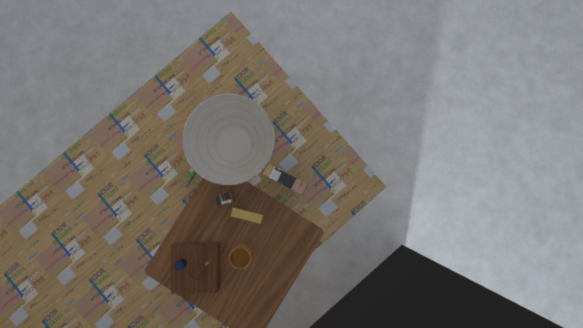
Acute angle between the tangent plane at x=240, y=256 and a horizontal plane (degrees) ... 0
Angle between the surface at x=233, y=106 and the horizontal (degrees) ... 57
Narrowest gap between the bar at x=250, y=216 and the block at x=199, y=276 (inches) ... 3
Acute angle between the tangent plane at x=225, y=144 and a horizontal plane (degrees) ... 0
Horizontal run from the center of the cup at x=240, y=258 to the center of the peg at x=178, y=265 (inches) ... 6
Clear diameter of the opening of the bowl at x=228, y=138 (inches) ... 8
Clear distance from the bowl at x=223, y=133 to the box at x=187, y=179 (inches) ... 2
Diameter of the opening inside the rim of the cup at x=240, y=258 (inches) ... 2
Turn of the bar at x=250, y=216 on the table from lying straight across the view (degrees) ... 14
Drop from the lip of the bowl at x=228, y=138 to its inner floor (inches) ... 4
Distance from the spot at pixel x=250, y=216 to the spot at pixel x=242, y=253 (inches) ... 4
